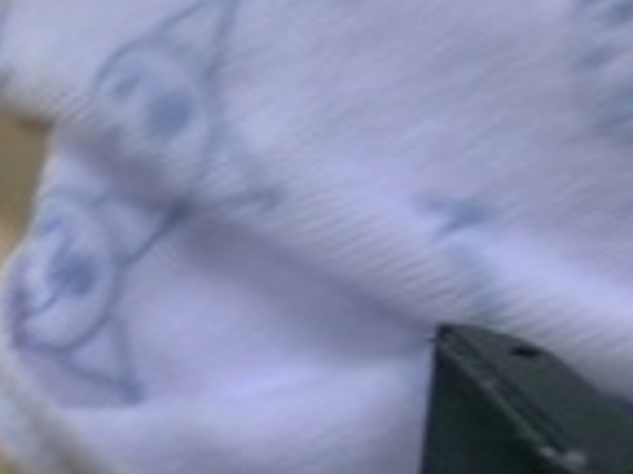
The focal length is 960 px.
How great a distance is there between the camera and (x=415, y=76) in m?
0.154

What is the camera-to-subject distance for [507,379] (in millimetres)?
94

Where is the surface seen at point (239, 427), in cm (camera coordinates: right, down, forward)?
(-0.9, 2.3, 11.3)

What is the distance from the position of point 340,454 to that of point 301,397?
1.0 centimetres

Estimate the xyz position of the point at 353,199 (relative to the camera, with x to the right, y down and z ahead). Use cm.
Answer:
(0.4, -0.5, 13.5)

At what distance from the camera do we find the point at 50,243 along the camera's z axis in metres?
0.142

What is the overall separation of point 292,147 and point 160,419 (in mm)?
47

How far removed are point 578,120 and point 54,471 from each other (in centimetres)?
8.2

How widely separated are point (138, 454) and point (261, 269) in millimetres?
34

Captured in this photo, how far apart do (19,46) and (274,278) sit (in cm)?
7.2

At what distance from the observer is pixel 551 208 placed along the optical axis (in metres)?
0.134

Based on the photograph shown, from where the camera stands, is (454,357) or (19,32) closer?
(454,357)

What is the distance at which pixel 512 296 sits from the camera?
0.404 feet

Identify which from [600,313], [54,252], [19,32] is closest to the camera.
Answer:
[600,313]

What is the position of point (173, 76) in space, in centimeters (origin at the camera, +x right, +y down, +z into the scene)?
(-2.3, -2.5, 15.3)

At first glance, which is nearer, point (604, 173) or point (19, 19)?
point (604, 173)

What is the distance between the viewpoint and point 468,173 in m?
0.139

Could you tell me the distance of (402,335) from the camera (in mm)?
126

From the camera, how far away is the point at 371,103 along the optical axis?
154 millimetres

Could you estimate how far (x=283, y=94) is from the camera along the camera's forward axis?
0.504ft

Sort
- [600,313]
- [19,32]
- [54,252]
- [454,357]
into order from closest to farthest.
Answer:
[454,357] < [600,313] < [54,252] < [19,32]

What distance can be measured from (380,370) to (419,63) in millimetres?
56

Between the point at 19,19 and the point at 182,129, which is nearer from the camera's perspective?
the point at 182,129
